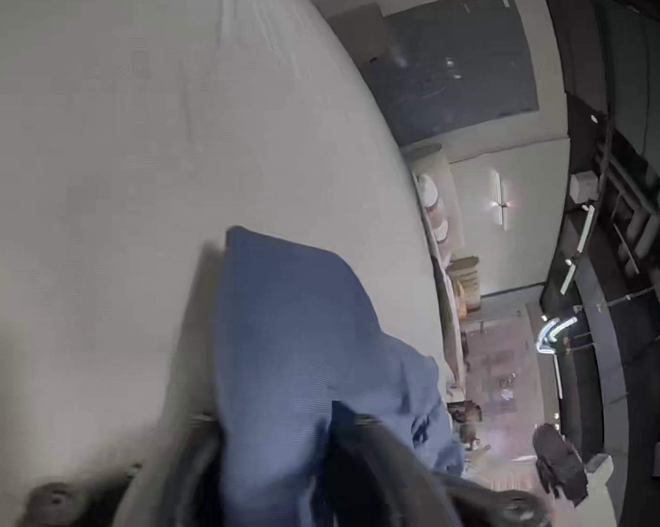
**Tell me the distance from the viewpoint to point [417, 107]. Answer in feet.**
8.5ft

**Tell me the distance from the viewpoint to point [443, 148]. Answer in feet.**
9.3ft

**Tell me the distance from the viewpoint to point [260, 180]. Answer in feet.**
0.6ft

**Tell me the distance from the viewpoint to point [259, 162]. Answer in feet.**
0.6ft

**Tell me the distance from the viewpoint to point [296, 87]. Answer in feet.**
1.0ft

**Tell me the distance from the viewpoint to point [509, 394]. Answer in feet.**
18.3ft

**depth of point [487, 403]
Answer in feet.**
19.5ft

